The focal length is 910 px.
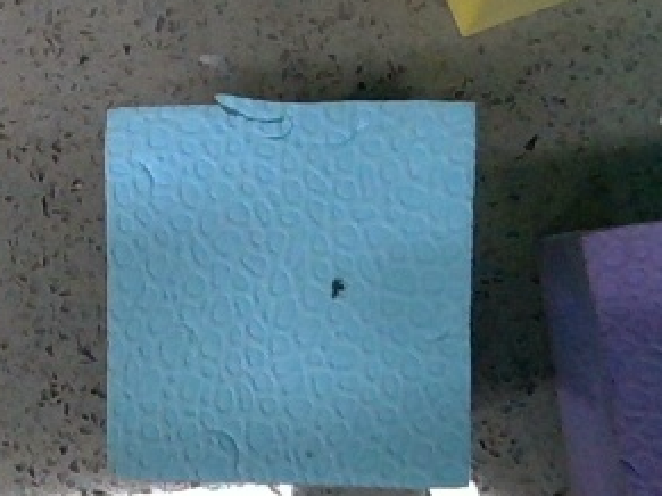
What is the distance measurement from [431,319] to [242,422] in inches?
1.30

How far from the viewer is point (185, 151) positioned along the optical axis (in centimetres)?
14.2

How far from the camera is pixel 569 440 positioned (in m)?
0.188

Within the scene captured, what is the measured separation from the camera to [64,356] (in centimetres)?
19.9

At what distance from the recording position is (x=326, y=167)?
142 millimetres

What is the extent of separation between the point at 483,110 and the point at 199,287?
8.6 cm

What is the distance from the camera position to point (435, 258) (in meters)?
0.140

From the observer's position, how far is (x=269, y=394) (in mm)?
140

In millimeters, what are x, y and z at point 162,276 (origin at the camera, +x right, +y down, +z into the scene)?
(-27, 4, 141)

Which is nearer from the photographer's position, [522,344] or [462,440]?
[462,440]

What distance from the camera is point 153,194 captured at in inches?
5.56

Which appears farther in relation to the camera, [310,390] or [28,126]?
[28,126]

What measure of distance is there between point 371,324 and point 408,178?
0.023 meters

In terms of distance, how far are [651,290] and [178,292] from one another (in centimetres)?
7.1

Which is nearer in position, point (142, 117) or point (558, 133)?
point (142, 117)

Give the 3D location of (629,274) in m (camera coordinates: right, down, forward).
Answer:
(0.044, 0.004, 0.141)

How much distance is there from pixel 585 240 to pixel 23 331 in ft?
0.403

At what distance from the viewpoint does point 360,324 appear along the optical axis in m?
0.140

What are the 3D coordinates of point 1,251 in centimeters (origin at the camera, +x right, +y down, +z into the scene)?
(-7.5, 0.1, 19.9)

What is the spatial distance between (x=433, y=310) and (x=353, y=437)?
2.3cm

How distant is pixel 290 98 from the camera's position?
7.84 inches
